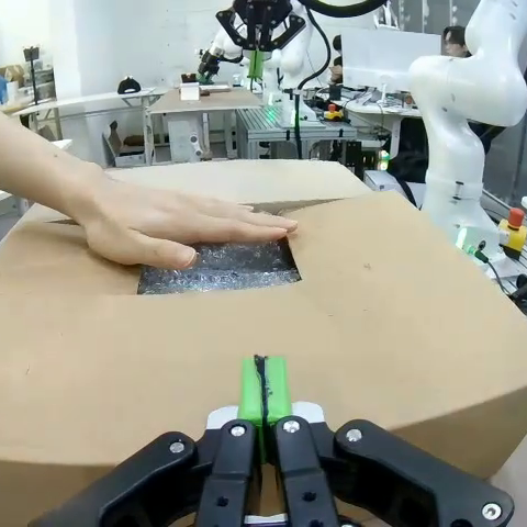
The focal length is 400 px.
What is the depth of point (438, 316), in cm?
19.2
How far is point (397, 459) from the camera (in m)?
0.08
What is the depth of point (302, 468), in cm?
8.4
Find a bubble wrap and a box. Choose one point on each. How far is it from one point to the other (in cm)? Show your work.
Bubble wrap: at (227, 266), depth ≈ 25.6 cm
Box: at (52, 372), depth ≈ 16.8 cm
Difference across the image ≈ 9.5 cm
Depth difference = 25.6 - 16.8 = 8.8 cm
Straight-line distance = sqrt(difference across the image^2 + depth difference^2) = sqrt(9.5^2 + 8.8^2) = 12.9 cm
